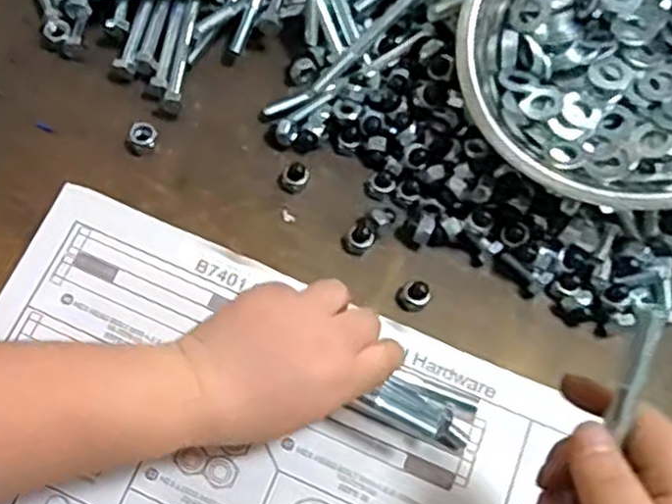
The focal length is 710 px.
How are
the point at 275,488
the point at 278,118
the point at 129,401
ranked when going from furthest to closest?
the point at 278,118 > the point at 275,488 > the point at 129,401

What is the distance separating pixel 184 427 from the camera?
0.316 m

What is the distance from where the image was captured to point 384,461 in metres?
0.399

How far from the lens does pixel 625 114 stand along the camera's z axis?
1.521 feet

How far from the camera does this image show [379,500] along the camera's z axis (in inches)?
15.22

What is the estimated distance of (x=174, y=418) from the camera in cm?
31.3

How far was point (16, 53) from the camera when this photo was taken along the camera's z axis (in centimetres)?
48.6

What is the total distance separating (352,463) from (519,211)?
183 millimetres

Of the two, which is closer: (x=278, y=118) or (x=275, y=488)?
(x=275, y=488)

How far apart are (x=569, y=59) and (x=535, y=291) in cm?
13.8

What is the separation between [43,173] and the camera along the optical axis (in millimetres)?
434

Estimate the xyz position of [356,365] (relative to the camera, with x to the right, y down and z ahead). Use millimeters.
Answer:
(7, 57, 355)

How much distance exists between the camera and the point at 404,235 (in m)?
0.470

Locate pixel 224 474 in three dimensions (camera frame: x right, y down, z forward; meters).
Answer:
(-0.061, 0.121, 0.374)

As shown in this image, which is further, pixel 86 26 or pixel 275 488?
pixel 86 26

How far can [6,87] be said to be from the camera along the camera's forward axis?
0.471 metres

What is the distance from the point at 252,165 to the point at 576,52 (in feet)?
0.651

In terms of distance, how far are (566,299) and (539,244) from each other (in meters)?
0.036

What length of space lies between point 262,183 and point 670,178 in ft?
0.742

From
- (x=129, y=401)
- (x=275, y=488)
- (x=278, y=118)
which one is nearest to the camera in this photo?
(x=129, y=401)

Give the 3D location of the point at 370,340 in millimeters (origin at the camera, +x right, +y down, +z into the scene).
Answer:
(14, 46, 367)

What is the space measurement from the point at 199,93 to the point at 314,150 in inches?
3.52
